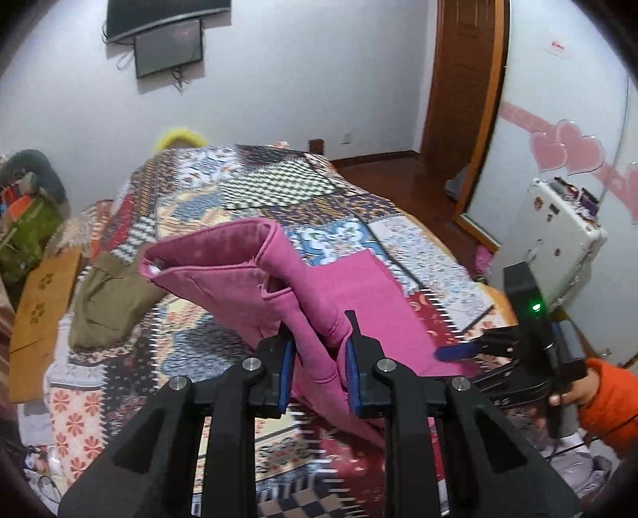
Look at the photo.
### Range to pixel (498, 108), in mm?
839 millimetres

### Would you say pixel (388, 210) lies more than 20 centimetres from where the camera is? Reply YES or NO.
YES

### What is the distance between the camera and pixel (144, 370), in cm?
22.2 centimetres

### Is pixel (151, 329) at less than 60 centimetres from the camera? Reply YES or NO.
YES

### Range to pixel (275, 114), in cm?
141.9 centimetres

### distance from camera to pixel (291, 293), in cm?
9.2 centimetres

